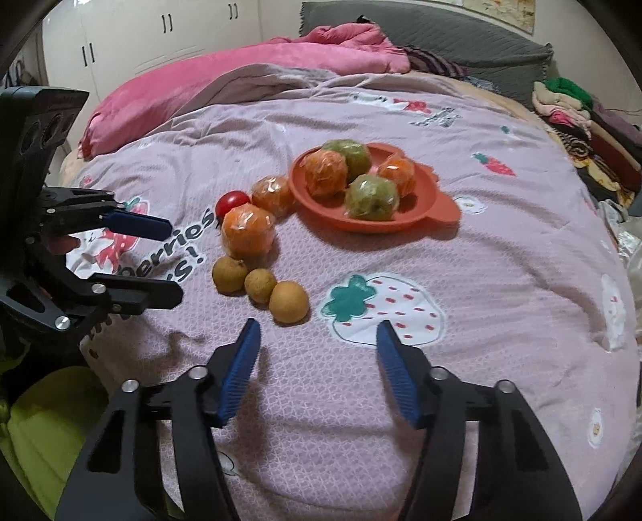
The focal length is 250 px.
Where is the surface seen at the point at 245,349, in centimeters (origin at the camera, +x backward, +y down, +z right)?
(-9.5, 3.5, -3.0)

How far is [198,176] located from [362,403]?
26.9cm

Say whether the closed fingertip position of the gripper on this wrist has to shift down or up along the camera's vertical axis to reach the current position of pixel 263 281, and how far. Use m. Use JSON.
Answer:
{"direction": "up", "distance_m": 0.025}

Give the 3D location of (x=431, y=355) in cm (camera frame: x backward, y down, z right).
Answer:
(-12.4, 5.3, 6.5)

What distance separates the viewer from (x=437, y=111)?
41.7 centimetres

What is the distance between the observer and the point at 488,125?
0.387 m

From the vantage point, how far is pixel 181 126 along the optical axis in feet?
1.161

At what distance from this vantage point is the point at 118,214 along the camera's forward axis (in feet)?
0.440

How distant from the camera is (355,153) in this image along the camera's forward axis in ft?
0.709

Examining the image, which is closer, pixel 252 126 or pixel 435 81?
pixel 252 126

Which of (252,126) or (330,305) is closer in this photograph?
(330,305)

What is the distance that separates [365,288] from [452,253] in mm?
74

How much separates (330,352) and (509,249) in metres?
0.167

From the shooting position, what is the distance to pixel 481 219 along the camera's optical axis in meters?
0.184

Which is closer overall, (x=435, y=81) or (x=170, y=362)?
(x=170, y=362)

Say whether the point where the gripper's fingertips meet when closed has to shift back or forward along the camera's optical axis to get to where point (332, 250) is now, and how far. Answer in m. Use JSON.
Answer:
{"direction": "forward", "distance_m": 0.048}

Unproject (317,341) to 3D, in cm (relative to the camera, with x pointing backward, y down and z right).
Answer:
(-13.7, 4.4, 0.0)

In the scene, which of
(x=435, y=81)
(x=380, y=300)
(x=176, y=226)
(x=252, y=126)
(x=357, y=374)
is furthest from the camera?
(x=435, y=81)

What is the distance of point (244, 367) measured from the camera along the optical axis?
0.089 metres

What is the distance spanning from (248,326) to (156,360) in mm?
79

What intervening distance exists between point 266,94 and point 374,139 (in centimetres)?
31.2

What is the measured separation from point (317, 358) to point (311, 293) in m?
0.046

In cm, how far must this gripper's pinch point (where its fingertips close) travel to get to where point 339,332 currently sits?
1.6

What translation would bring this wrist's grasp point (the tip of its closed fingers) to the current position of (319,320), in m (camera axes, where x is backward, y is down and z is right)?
(-0.019, -0.002, 0.000)

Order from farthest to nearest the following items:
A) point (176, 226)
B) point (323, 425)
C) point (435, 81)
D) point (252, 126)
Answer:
point (435, 81) > point (252, 126) > point (176, 226) > point (323, 425)

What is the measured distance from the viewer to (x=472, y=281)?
0.152 meters

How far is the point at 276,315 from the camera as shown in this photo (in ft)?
0.473
